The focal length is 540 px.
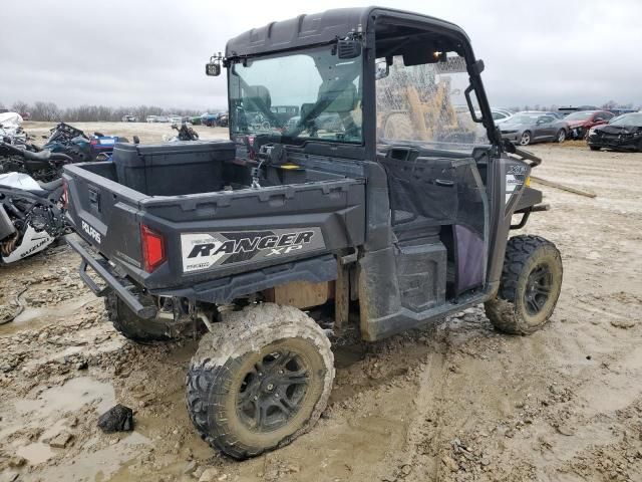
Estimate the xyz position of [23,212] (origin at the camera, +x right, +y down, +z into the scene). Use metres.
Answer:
(-3.36, -0.32, 6.06)

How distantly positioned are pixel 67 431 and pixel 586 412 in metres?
3.07

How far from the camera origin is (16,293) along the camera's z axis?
17.4 feet

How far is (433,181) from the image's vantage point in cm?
375

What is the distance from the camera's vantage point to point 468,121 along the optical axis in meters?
3.73

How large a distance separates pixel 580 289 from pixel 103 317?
448 centimetres

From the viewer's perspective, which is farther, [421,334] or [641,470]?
[421,334]

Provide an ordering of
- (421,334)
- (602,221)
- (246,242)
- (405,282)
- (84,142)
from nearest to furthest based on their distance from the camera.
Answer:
1. (246,242)
2. (405,282)
3. (421,334)
4. (602,221)
5. (84,142)

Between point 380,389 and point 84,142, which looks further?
point 84,142

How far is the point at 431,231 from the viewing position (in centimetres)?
361

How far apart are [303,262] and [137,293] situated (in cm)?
89

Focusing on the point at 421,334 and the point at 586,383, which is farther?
the point at 421,334

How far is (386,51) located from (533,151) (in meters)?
15.1

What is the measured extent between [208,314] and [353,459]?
1.09m

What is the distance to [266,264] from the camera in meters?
2.71

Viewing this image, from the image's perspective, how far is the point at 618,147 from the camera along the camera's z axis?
1648 cm

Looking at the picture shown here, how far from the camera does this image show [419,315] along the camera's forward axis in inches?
135

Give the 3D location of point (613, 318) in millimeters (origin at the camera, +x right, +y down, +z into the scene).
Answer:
(2502, 665, 4590)

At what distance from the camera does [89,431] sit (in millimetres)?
3090

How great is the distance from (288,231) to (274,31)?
1.49 metres

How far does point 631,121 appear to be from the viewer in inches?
648

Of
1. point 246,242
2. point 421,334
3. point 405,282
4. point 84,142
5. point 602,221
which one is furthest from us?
point 84,142

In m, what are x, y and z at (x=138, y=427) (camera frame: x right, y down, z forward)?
(-1.06, 1.09, 3.13)
